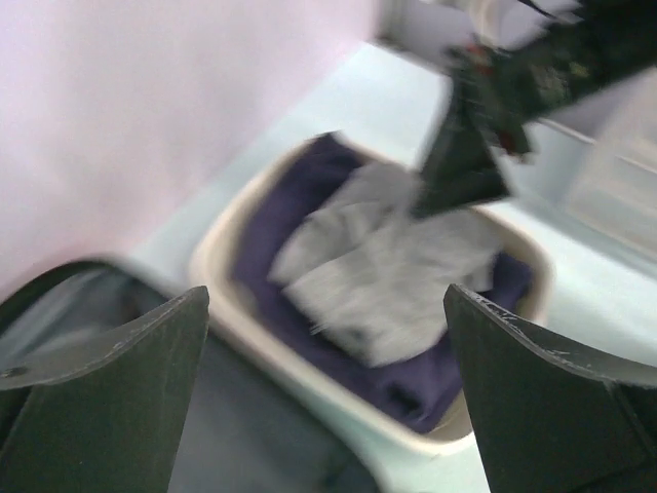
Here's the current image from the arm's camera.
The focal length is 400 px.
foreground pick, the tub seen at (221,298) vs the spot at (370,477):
The spot at (370,477).
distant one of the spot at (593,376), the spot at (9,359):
The spot at (9,359).
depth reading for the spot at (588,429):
6.6 centimetres.
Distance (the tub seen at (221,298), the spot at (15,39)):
27.6 centimetres.
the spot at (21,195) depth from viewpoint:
36.0 centimetres.
